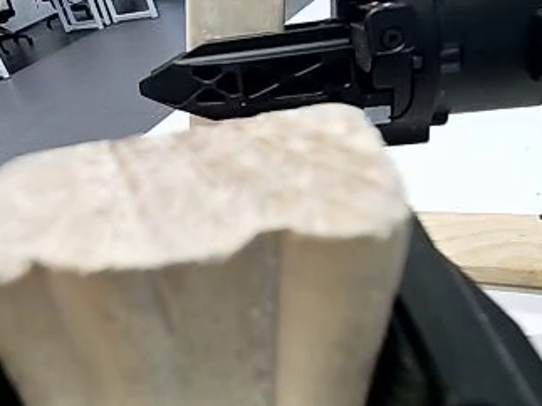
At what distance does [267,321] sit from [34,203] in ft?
0.096

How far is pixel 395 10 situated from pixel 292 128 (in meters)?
0.118

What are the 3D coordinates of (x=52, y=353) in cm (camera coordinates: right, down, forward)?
(-2.4, 1.7, 5.5)

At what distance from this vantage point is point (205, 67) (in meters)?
0.168

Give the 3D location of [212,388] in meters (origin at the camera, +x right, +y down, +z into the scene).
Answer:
(-0.007, 0.021, 0.058)

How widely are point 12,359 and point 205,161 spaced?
0.031 meters

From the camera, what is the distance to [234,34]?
17.8 cm

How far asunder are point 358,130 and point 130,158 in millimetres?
28

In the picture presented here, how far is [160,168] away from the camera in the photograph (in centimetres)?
5.9

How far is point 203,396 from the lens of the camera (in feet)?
0.193

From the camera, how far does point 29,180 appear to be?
5.8 cm

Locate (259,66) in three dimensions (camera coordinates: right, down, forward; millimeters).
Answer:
(-4, -45, 165)

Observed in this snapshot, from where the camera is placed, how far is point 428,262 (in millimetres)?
64

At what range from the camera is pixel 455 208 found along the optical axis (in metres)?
0.373

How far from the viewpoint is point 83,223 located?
5.3 cm

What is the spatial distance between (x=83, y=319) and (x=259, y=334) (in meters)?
0.019

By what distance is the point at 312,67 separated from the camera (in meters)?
0.164

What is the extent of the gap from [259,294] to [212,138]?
20mm
